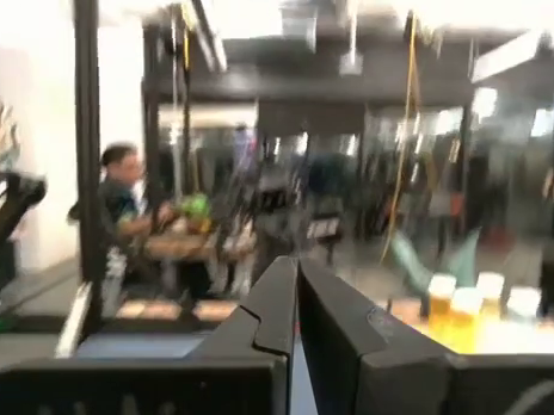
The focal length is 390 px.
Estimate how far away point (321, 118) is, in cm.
363.3
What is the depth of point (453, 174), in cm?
396.1
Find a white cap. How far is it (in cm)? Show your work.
Pixel: (468, 298)
Edge pixels: (452, 296), (481, 303)
Apparent size = √((481 − 452)² + (303 − 296)²) = 30 px
True size ≈ 3.0 cm
Depth = focal length × true size / apparent size = 390 × 3.0 / 30 = 39.0 cm
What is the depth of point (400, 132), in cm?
381.5
